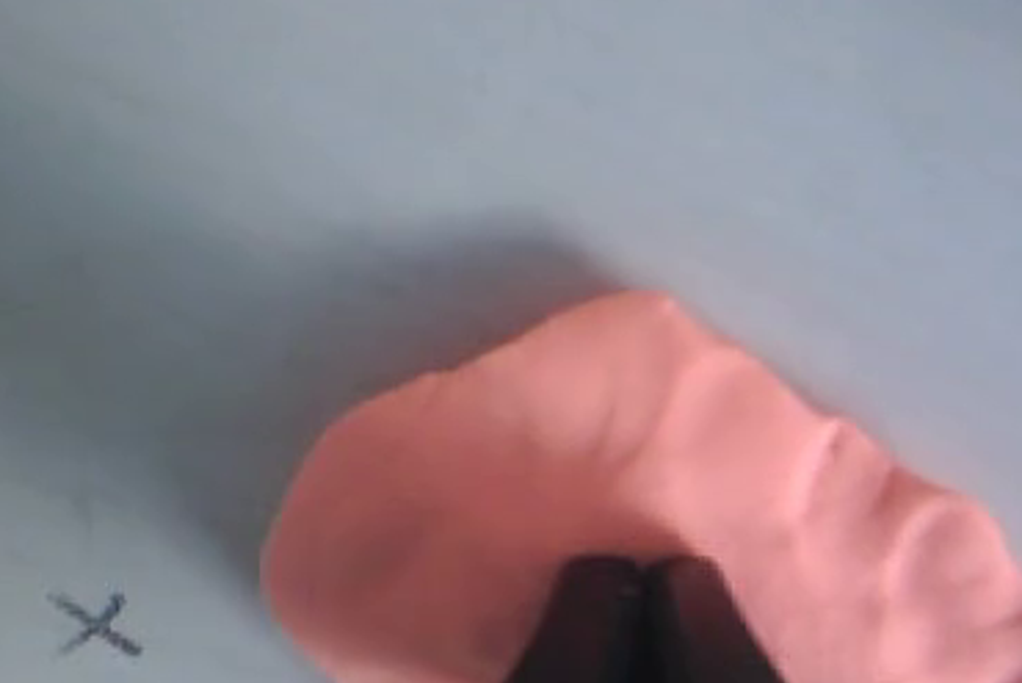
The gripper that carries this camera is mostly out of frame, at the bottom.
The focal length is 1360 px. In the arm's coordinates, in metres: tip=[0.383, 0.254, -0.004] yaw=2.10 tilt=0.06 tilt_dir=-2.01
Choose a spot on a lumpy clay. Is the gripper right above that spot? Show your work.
Lumpy clay: at (860, 557)
Spot straight below the gripper: (650, 547)
Offset right in the image ≈ 0.019 m
Offset up in the image ≈ 0.005 m
Image right, in the arm's axes = (cos(yaw), sin(yaw)) = (cos(2.10), sin(2.10)) = (-0.505, 0.863)
Image up, in the arm's axes = (-sin(yaw), cos(yaw)) = (-0.863, -0.505)
Move = offset right · image right + offset up · image up = 0.019 · (-0.505, 0.863) + 0.005 · (-0.863, -0.505) = (-0.014, 0.014) m
Target = tip + move = (0.383, 0.254) + (-0.014, 0.014) = (0.369, 0.268) m
Length of the move = √((-0.014)² + 0.014²) = 0.01980 m
Lined up (within 0.02 m)? 0.01980 < 0.02, so yes
